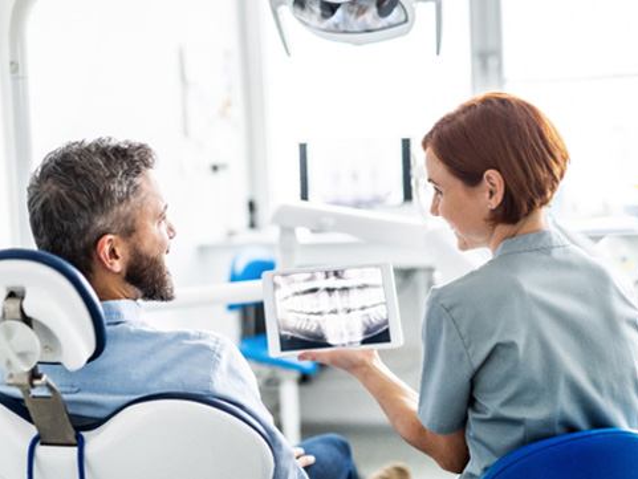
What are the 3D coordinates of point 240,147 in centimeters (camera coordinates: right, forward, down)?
(-38, 407, -45)

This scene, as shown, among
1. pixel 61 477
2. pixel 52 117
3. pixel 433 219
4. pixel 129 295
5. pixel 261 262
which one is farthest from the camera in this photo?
pixel 261 262

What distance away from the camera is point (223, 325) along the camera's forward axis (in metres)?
3.78

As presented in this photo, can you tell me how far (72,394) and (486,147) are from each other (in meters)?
0.70

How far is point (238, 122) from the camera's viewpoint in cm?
401

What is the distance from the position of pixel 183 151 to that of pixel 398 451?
4.91ft

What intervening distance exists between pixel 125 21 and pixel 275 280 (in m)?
1.75

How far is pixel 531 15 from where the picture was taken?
3633 mm

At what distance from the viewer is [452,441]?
136 centimetres

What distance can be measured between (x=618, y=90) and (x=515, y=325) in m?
2.73

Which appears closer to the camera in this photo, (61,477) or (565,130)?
(61,477)

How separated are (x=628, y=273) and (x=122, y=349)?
7.88ft

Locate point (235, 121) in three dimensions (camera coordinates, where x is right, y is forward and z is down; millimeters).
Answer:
(-399, 3963, -563)

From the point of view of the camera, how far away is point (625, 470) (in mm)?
1113

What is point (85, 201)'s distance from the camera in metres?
1.21

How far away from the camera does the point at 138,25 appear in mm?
3059

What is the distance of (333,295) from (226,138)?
7.83 feet

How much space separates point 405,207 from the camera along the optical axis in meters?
4.00

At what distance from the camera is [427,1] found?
168cm

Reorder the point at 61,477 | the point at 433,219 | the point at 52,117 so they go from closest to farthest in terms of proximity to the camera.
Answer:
the point at 61,477 < the point at 433,219 < the point at 52,117

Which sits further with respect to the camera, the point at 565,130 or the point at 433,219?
the point at 565,130

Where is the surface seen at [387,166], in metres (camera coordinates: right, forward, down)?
(0.33, 4.00, -0.35)

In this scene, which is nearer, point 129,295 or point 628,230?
point 129,295
